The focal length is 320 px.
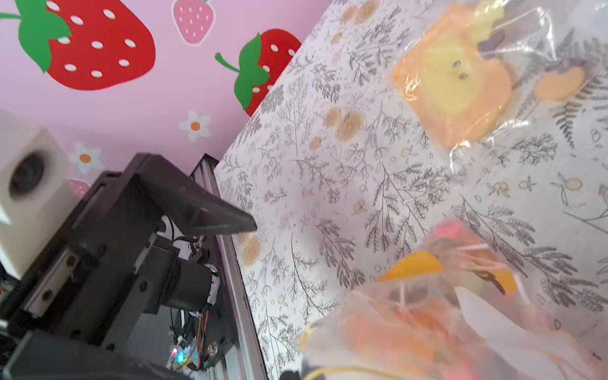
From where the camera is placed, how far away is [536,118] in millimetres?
246

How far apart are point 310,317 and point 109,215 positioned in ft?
0.72

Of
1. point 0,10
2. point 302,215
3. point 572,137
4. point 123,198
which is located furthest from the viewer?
point 0,10

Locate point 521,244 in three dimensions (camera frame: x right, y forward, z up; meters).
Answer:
(0.149, 0.218, -0.035)

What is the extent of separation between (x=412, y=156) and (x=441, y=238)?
0.09 meters

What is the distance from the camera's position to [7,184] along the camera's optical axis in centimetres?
11.4

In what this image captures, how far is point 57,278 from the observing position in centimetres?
14.4

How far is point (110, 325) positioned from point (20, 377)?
0.149 feet

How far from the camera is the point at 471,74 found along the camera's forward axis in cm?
28.1

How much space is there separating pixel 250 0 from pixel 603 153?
545mm

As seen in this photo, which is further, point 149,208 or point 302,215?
point 302,215

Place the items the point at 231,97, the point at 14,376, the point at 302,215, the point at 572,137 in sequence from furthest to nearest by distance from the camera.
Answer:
the point at 231,97 > the point at 302,215 > the point at 572,137 > the point at 14,376

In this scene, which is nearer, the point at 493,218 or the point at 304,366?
the point at 304,366

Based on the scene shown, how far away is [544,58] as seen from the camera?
0.854 feet

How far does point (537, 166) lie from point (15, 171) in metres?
0.30

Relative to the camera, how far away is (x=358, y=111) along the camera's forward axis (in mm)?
394

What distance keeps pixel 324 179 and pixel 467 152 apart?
164 millimetres

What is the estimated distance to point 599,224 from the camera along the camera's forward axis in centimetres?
19.4

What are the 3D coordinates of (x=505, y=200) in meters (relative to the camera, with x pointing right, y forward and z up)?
(0.149, 0.237, -0.008)

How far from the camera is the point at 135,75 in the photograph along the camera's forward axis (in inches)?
22.37

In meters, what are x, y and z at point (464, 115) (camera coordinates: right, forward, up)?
(0.138, 0.278, 0.059)

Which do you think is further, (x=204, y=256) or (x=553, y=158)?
(x=204, y=256)

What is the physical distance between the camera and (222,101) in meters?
0.64
